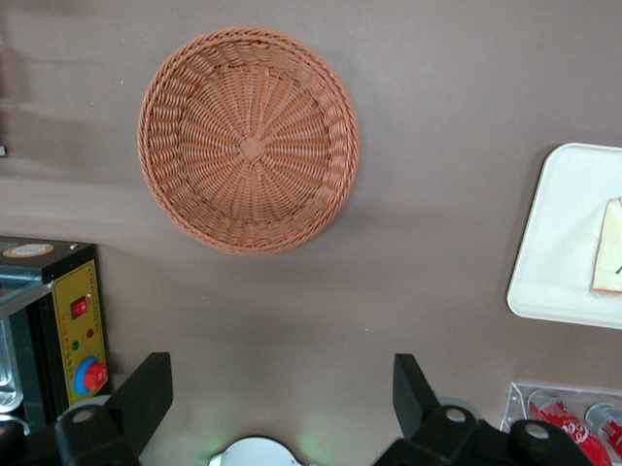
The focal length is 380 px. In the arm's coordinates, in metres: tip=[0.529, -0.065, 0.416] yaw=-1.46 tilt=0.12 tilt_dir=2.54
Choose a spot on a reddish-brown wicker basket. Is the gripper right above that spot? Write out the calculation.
Reddish-brown wicker basket: at (250, 139)
Going straight down, the gripper lands at: (324, 207)
Error right in the picture ≈ -0.104 m
Error up in the picture ≈ 0.094 m
Picture right, in the arm's axes = (cos(yaw), sin(yaw)) = (cos(-1.46), sin(-1.46)) = (0.111, -0.994)
Picture up, in the arm's axes = (-sin(yaw), cos(yaw)) = (0.994, 0.111)
Move = error right × picture right + error up × picture up = -0.104 × (0.111, -0.994) + 0.094 × (0.994, 0.111) = (0.082, 0.114) m
Target = tip + move = (0.529, -0.065) + (0.082, 0.114) = (0.611, 0.049) m
Distance to move = √(0.082² + 0.114²) = 0.140 m
Lined up (within 0.02 m)? 0.140 ≥ 0.02, so no
